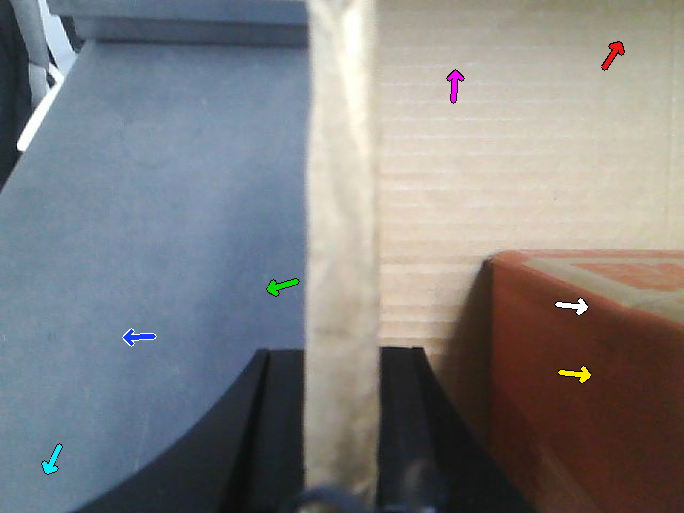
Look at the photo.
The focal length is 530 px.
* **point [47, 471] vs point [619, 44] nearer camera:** point [619, 44]
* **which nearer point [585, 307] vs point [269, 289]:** point [585, 307]
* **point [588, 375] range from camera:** 6 inches
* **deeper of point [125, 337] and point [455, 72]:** point [125, 337]
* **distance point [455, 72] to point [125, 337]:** 16 inches
